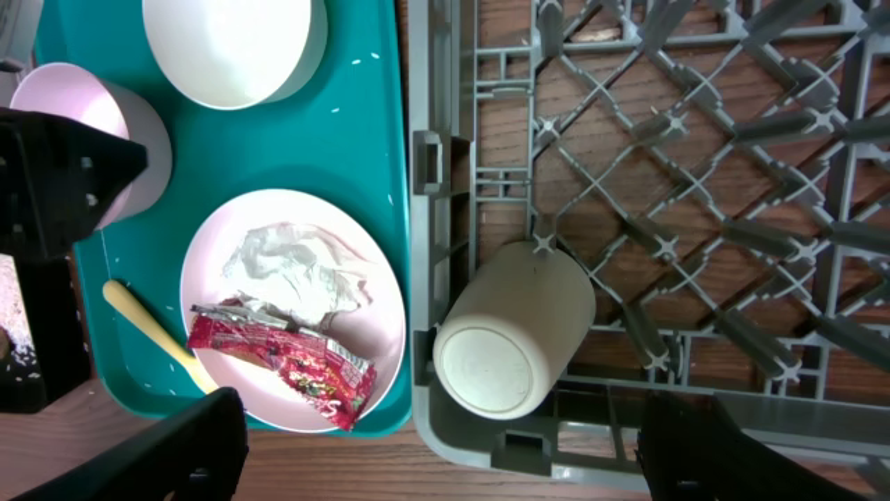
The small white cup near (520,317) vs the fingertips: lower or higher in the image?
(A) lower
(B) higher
(B) higher
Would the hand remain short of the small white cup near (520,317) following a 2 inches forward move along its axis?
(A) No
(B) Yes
(B) Yes
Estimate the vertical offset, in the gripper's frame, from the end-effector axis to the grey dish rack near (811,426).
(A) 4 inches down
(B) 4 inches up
(A) 4 inches down
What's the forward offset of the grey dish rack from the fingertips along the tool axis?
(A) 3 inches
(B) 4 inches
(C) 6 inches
(B) 4 inches
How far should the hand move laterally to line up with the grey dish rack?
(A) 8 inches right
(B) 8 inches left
(A) 8 inches right
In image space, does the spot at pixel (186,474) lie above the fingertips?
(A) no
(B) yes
(A) no
